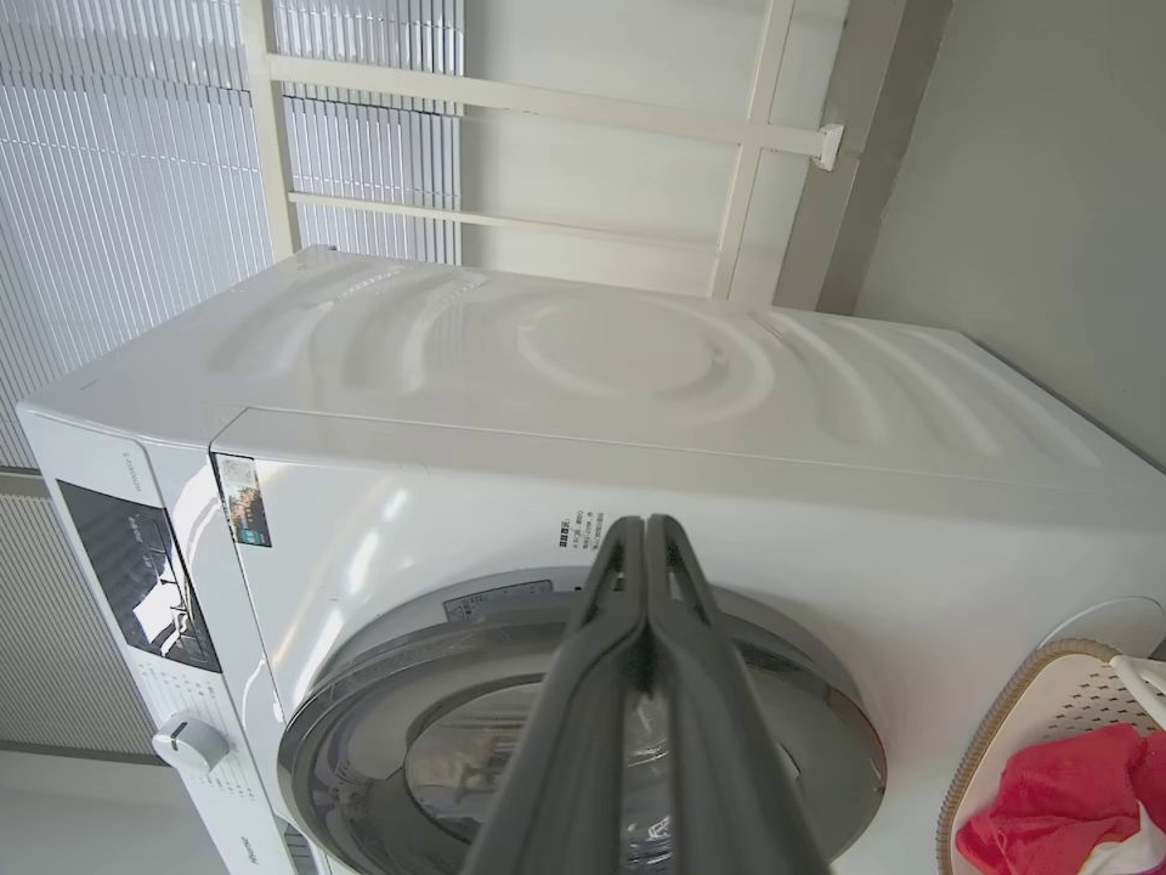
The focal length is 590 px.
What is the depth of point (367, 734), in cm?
43.2
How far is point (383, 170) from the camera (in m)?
1.10
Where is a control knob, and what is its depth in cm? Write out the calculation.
Position in the image: (190, 743)
Endpoints: (165, 721), (214, 766)
Size in pixels = √((214 − 165)² + (766 − 721)²) = 67 px
Physical size ≈ 5.6 cm
Depth = focal length × physical size / size in pixels = 590 × 5.6 / 67 = 49.3 cm
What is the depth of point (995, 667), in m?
0.45
